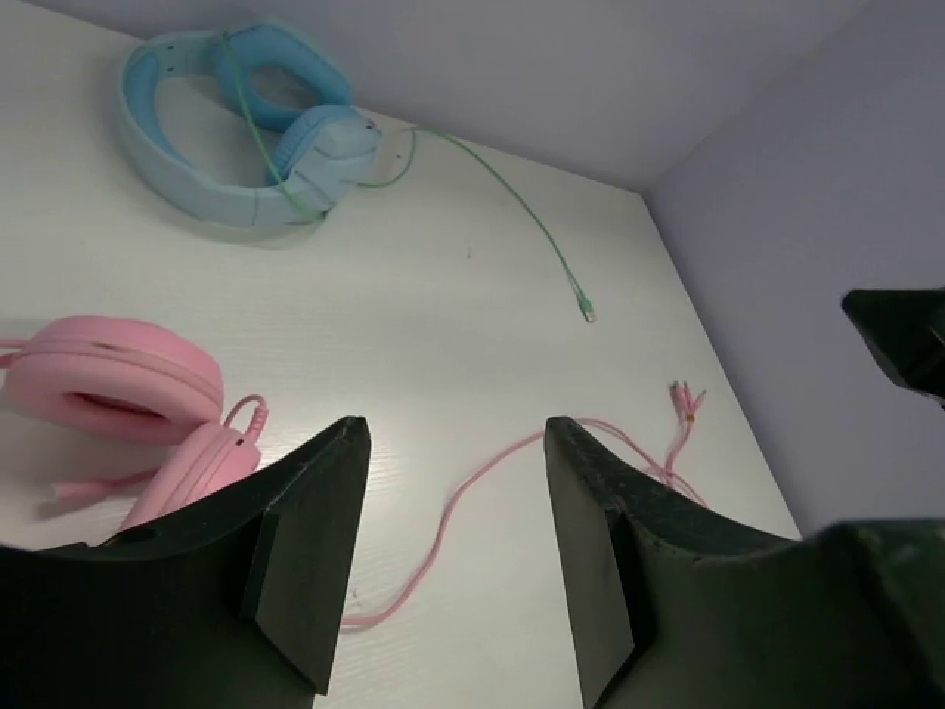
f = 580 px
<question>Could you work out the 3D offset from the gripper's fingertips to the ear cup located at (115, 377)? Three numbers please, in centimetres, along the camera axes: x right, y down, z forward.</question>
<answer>(-17.4, -0.9, 13.6)</answer>
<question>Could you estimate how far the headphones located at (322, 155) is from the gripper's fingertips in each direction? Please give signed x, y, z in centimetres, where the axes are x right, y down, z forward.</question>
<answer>(-11.9, -18.3, 31.5)</answer>
